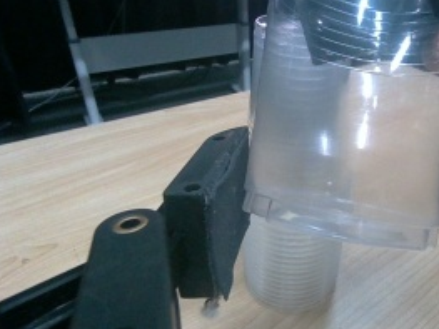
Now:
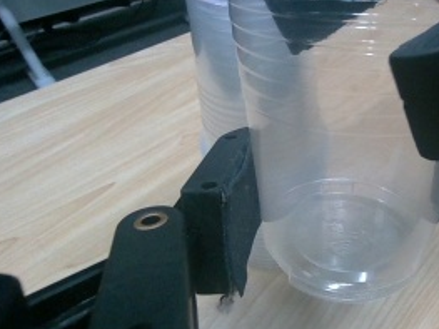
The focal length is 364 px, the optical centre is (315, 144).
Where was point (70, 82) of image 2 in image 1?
[129, 121]
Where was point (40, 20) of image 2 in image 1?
[107, 74]
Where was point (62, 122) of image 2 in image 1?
[115, 152]
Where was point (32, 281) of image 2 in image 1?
hidden
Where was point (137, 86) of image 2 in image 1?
[186, 130]
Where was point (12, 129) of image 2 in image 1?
[72, 152]
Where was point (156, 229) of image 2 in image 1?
on the gripper
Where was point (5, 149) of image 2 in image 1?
[63, 168]
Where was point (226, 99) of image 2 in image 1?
hidden
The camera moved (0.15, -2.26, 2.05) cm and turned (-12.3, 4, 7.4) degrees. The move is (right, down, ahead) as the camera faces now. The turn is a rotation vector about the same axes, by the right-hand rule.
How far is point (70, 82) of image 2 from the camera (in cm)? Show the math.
Match in image 1: (129, 121)
Lens distortion: small
Without the rotation = (129, 121) rotated by (12.3, -4, -7.4) degrees = (82, 66)
Disparity in y = 66 - 82 = -16 px
Pixels from centre = 66 - 144 = -78 px
Depth = (focal length * move down - pixels from centre * move ahead) / disparity = (364 * (-2.26) - (-78) * 2.05) / (-16) = (-822.64 - (-159.9)) / (-16) = -662.74 / (-16) = 41.4 cm
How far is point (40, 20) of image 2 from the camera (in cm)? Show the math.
Match in image 1: (107, 74)
Lens distortion: small
Without the rotation = (107, 74) rotated by (12.3, -4, -7.4) degrees = (44, 16)
Disparity in x = 44 - 40 = 4 px, too small to triangulate
Estimated depth: about 173.0 cm
